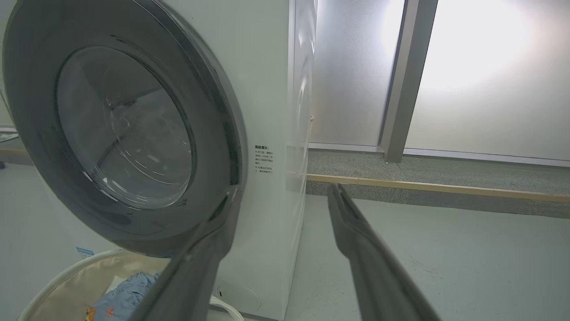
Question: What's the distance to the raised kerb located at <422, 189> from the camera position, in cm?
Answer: That's 101.1 cm.

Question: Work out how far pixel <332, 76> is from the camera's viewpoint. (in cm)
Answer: Close to 106.7 cm.

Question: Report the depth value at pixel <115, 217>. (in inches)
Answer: Roughly 17.9 in.

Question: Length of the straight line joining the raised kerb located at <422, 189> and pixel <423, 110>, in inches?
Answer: Just about 16.1 in.

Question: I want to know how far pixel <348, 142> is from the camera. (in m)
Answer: I'd say 1.201 m.

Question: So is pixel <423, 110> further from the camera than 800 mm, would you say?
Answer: yes

